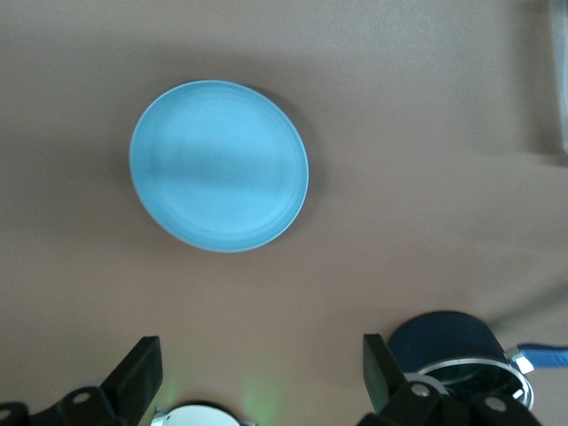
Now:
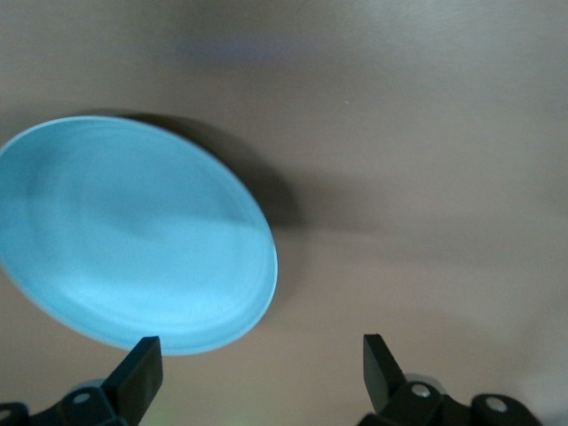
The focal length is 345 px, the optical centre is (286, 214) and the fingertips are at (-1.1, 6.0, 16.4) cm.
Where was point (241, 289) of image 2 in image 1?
[282, 195]
